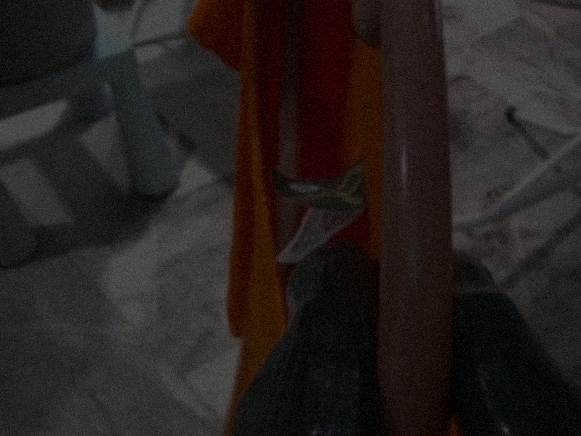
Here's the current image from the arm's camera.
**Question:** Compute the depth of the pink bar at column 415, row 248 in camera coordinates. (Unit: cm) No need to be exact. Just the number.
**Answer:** 6

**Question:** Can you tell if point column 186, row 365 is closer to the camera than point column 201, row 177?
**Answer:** yes

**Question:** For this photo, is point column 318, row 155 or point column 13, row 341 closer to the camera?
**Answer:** point column 318, row 155

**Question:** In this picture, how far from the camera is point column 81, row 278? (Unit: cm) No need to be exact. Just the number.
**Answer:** 96

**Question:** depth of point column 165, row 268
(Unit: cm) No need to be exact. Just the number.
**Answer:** 97

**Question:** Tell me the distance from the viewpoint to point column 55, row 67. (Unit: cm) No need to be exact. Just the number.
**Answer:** 85

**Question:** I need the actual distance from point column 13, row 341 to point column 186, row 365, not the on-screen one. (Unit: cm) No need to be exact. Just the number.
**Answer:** 26

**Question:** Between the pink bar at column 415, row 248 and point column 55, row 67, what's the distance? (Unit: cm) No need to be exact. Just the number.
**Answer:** 88

